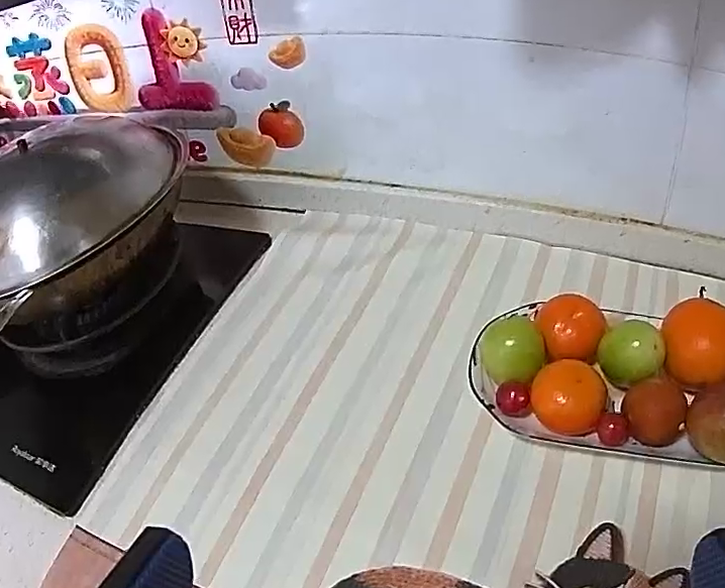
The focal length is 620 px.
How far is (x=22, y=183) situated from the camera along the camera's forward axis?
53.5cm

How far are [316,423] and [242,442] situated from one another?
0.068 m

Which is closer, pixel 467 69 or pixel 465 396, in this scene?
pixel 465 396

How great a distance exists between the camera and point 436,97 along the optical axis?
0.629 m

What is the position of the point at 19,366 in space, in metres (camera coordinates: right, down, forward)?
(-0.402, 0.074, 0.642)

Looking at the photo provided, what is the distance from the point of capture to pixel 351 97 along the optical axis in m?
0.669

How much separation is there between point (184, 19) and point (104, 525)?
55.8cm

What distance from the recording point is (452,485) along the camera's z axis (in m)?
0.470

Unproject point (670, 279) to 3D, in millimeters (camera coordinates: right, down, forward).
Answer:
(331, -20, 612)

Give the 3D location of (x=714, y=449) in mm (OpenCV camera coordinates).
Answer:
(260, 113, 397)

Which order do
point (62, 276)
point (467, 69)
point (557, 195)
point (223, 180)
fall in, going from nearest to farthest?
point (62, 276) → point (467, 69) → point (557, 195) → point (223, 180)

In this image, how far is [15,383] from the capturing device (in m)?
0.622

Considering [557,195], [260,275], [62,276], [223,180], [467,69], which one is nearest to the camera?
[62,276]

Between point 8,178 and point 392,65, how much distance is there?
1.333ft

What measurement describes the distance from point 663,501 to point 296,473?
30.1 centimetres

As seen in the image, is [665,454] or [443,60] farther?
[443,60]

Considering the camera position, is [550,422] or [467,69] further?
[467,69]

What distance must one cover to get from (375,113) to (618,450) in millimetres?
438

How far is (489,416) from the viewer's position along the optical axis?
51.5cm

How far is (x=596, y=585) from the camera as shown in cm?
38.7

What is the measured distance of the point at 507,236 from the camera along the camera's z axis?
695 millimetres

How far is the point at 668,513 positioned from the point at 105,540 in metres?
0.468

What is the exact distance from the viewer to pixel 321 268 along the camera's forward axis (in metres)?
0.695
